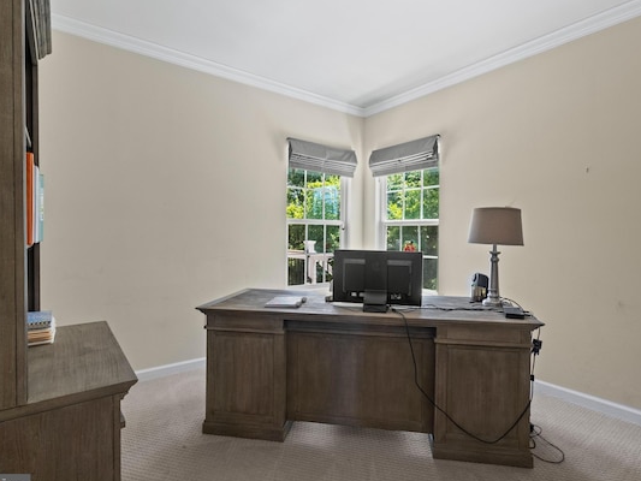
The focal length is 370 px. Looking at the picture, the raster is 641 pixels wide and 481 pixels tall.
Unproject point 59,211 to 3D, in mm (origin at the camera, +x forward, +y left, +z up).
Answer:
(2718, 1883, 211)

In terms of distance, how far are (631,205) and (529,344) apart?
1326mm

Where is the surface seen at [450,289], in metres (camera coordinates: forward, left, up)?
(3.50, -1.26, -0.47)

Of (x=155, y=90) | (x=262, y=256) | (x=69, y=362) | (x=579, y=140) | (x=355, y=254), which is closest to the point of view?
(x=69, y=362)

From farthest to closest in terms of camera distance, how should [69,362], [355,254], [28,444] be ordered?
[355,254] > [69,362] > [28,444]

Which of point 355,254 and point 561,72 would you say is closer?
point 355,254

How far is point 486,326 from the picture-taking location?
189cm

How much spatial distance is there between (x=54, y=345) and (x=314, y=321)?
1263mm

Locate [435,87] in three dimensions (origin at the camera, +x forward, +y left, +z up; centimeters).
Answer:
(357, -114, 150)

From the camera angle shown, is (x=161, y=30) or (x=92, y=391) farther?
(x=161, y=30)

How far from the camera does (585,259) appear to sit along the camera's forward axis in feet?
8.45

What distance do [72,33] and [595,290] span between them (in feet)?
13.7

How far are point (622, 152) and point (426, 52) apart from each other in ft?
5.33

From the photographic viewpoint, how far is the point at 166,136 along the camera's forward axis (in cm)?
314

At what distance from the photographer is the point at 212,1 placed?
7.98ft

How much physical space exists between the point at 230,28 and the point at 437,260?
2.71m

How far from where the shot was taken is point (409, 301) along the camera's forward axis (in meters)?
2.13

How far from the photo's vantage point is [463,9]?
8.02 feet

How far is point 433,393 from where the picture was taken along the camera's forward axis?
2.05 m

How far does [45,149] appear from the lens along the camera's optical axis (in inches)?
105

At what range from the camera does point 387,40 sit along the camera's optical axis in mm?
2851

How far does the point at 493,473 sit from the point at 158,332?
8.65 ft

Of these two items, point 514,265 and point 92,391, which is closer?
point 92,391
